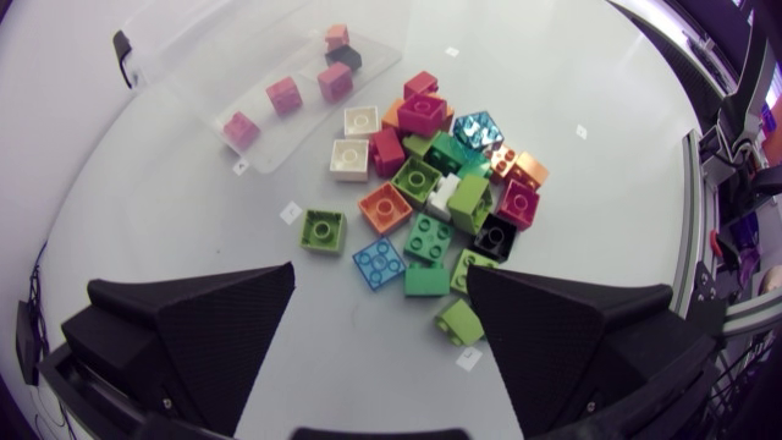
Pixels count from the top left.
**Does the red duplo brick at x=386, y=152 have a width below 4cm?
A: No
B: Yes**
B: Yes

**What depth direction, closer to the camera or farther from it, takes the container at x=218, y=48 to the red duplo brick at x=386, y=152?
A: farther
B: closer**
A: farther

**Which horizontal direction should the container at x=218, y=48 be moved so that it is in the centre of the image, not off to one side?
A: right
B: left**
A: right

**I need the container at x=218, y=48 at the lime green brick at x=457, y=322. Do I move it left or right in the picture?
A: left
B: right**
B: right

**To put the container at x=218, y=48 where the red duplo brick at x=386, y=152 is, should it go right or left in the photo?
A: right
B: left**
A: right

